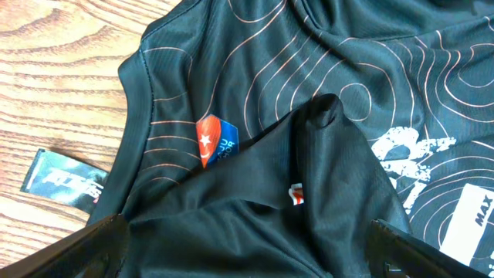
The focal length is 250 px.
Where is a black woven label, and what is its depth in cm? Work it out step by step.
Position in the image: (62, 179)
Endpoints: (58, 201), (72, 158)
Apparent span = sqrt((72 - 58)^2 + (201 - 158)^2) = 45 px
Real span ≈ 2.9 cm
Depth = focal length * real span / apparent span = 250 * 2.9 / 45 = 16.1 cm
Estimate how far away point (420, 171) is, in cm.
16.6
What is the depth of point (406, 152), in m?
0.162
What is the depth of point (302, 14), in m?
0.150
